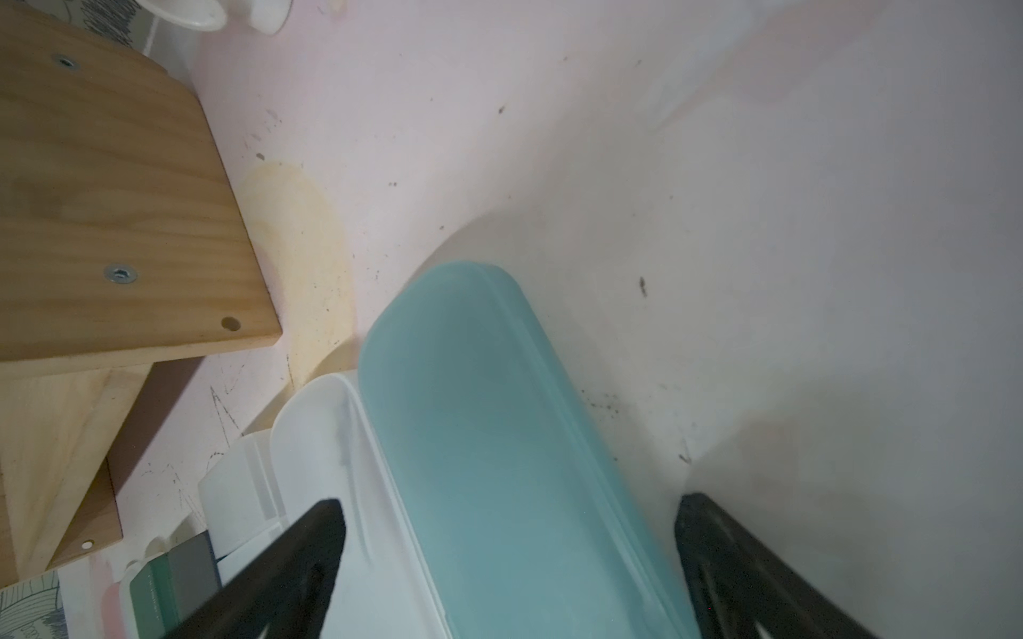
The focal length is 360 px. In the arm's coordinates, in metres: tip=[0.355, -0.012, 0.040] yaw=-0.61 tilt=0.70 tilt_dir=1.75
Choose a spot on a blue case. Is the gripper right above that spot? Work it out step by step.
Blue case: pixel (497, 420)
Going straight down, the gripper lands at: (532, 495)
Error right in the picture ≈ -0.012 m
Error up in the picture ≈ 0.019 m
Picture right, in the arm's axes = (cos(yaw), sin(yaw)) = (cos(-0.61), sin(-0.61)) = (0.820, -0.573)
Picture up, in the arm's axes = (-sin(yaw), cos(yaw)) = (0.573, 0.820)
Move = error right × picture right + error up × picture up = -0.012 × (0.820, -0.573) + 0.019 × (0.573, 0.820) = (0.001, 0.022) m
New position = tip + move = (0.355, -0.012) + (0.001, 0.022) = (0.356, 0.010) m
Distance to move = √(0.001² + 0.022²) = 0.022 m
Lined up (within 0.02 m)? 0.022 ≥ 0.02, so no
